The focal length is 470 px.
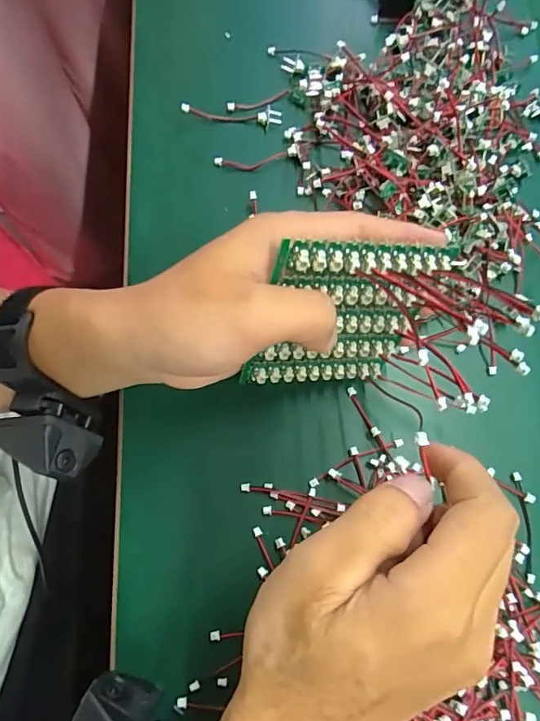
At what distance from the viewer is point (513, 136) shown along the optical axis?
1.100 feet

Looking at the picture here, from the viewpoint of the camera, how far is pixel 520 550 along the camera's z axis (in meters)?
0.245

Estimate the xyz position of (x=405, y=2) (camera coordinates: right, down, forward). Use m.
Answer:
(0.099, -0.259, 0.375)

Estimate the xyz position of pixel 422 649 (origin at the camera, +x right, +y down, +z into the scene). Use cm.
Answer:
(4.6, 8.7, 13.4)

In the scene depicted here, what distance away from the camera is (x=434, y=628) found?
13.3 cm

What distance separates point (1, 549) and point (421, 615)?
0.330 metres

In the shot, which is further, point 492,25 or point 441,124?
point 492,25

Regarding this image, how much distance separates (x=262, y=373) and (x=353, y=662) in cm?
13.9

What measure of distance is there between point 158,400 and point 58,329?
72 millimetres

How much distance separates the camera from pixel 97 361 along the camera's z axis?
0.215 m

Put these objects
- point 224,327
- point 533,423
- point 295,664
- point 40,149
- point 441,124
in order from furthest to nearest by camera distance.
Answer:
point 40,149
point 533,423
point 441,124
point 224,327
point 295,664

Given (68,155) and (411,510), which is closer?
(411,510)

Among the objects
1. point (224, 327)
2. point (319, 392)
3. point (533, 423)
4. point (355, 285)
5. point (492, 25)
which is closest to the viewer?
point (224, 327)

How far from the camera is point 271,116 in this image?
0.344 metres

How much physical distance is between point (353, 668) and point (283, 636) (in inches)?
0.96

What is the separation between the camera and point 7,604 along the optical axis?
1.084ft

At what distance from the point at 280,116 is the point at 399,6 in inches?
5.09

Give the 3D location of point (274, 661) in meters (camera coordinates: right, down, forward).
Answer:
(0.002, 0.101, 0.148)

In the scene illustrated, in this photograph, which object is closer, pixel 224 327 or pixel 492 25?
pixel 224 327

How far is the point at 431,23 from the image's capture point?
38.0cm

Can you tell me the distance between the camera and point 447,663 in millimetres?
136

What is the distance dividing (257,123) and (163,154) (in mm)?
72

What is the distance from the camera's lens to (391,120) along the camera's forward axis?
32.5 centimetres
